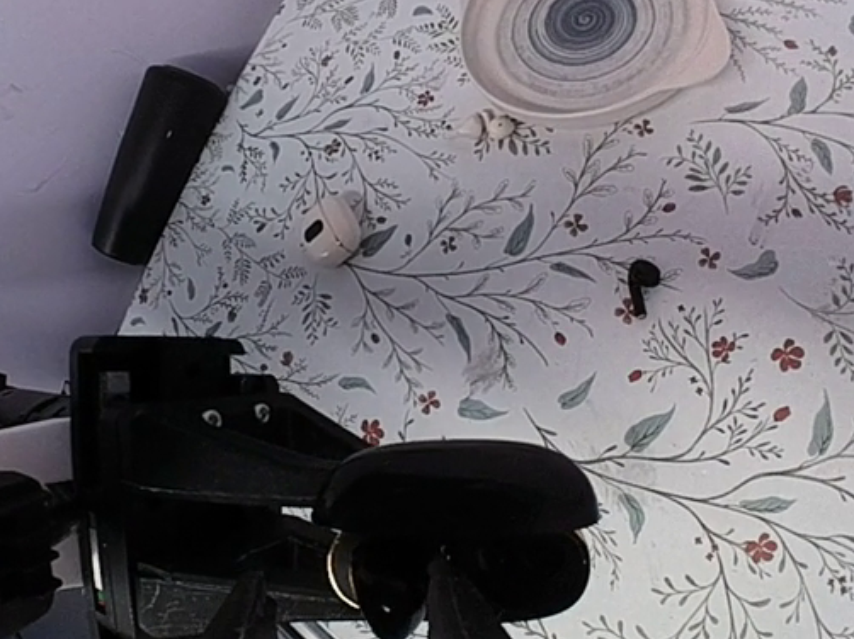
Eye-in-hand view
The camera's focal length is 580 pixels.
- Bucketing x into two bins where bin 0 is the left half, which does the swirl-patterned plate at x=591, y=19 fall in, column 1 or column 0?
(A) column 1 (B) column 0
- A
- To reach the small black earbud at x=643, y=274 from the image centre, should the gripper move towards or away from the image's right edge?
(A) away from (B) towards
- B
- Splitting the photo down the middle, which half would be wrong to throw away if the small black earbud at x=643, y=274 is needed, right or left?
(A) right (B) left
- A
